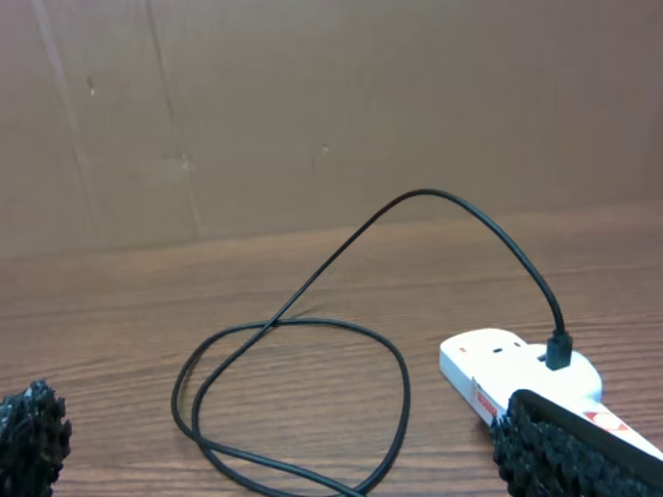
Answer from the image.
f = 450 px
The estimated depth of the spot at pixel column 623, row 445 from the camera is 7.3 centimeters.
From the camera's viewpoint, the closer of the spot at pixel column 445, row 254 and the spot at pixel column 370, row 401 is the spot at pixel column 370, row 401.
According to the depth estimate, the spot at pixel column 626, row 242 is 52.9 centimeters from the camera.
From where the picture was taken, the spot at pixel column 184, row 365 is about 39.1 centimeters away.
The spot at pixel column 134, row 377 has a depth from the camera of 38.0 centimeters.
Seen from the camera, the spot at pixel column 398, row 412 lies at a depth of 32.9 centimeters.
